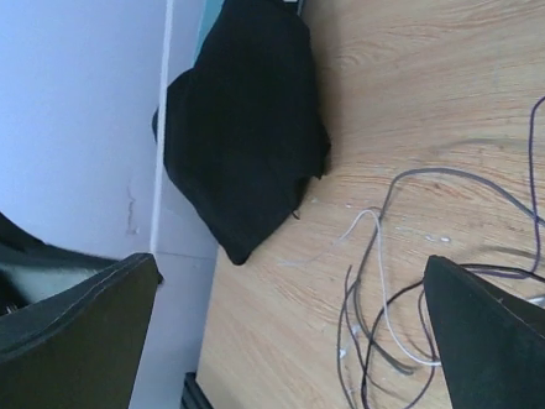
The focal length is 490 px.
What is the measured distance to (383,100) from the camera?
42.3 cm

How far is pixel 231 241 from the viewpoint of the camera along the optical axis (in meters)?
0.63

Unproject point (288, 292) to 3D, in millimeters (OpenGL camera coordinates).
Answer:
(19, -97, -535)

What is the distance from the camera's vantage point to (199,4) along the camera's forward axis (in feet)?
2.60

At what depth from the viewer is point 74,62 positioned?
0.73 metres

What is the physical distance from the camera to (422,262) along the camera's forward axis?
1.141ft

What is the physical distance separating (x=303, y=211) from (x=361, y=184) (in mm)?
108

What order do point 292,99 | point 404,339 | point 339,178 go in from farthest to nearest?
point 292,99 > point 339,178 > point 404,339

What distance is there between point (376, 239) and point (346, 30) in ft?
0.77

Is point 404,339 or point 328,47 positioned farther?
point 328,47

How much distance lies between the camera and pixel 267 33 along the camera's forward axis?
0.53 m

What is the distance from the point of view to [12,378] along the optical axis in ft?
0.25

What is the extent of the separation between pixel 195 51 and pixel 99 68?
0.15 meters

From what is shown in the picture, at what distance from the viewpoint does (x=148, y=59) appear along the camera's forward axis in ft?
2.53

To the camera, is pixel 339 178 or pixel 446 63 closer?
pixel 446 63

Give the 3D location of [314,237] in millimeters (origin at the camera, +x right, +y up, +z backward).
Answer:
(45, -34, -501)

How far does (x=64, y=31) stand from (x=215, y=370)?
21.24 inches

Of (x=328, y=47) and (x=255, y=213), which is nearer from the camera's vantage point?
(x=328, y=47)

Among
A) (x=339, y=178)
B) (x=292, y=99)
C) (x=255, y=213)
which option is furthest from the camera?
(x=255, y=213)

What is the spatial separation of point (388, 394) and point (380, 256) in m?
0.11

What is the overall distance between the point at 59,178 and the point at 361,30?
0.50 m

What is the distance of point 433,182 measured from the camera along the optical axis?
35.0 cm

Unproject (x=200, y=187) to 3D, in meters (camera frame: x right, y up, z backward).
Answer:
(-0.087, 0.022, -0.611)
